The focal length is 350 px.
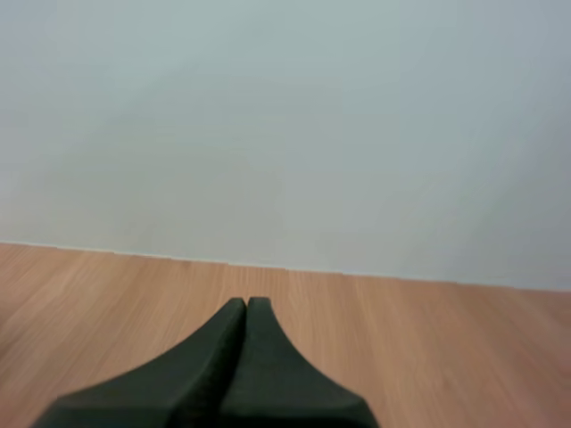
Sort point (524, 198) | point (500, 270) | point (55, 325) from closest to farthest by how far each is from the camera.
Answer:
1. point (55, 325)
2. point (524, 198)
3. point (500, 270)

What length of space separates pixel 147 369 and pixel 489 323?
1.368 feet

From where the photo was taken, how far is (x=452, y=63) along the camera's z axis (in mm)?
343

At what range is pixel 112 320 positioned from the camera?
0.334 metres

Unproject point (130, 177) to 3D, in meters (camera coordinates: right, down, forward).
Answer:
(-0.182, -0.046, 0.399)

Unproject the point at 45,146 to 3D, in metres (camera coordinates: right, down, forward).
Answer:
(-0.272, -0.080, 0.385)

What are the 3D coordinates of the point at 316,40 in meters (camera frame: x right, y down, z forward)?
(0.028, -0.174, 0.337)

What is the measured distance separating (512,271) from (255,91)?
1.288ft

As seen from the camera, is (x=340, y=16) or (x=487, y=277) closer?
(x=340, y=16)

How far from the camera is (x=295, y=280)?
42.5cm

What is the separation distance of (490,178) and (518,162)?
0.033m

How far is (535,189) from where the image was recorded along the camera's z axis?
1.303 ft

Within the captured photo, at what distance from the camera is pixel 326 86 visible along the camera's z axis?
0.354 metres

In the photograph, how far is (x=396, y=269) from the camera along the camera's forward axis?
44.6cm

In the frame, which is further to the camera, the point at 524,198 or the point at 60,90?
the point at 524,198

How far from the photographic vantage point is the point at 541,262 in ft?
1.442

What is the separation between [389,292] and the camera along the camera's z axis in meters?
0.420

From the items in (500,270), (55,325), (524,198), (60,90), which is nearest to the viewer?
(55,325)

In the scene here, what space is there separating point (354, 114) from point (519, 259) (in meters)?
0.287

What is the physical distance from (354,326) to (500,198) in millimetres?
230

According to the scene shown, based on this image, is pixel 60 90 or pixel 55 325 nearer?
pixel 55 325

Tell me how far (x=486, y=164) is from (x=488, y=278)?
0.159 m

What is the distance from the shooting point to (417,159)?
38.5 cm
